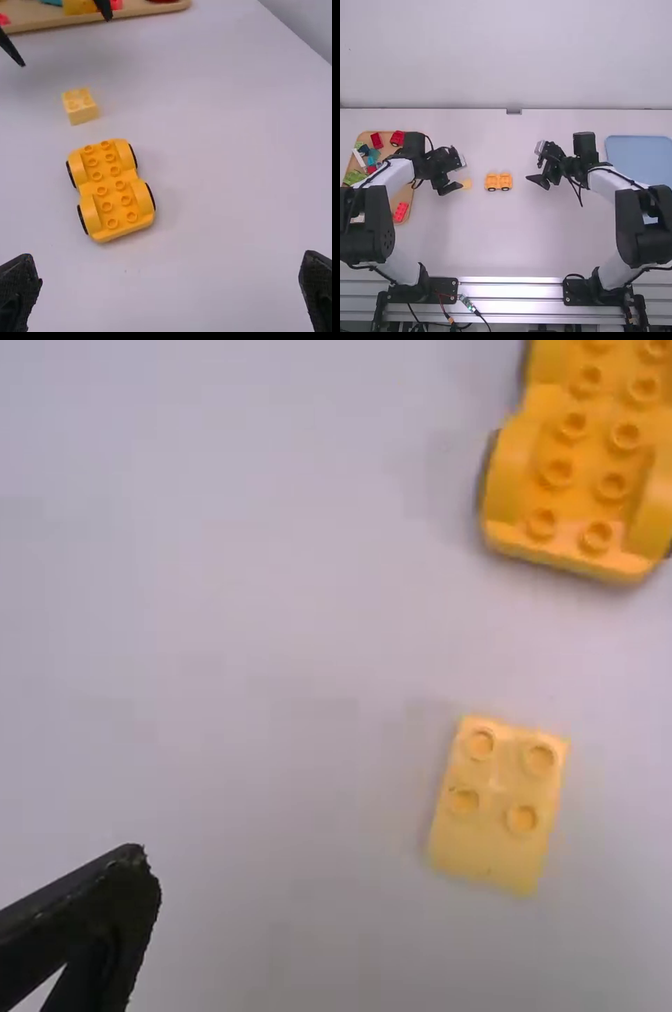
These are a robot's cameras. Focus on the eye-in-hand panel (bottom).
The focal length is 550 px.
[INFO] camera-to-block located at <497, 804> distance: 15.0 centimeters
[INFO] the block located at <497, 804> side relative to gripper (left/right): right
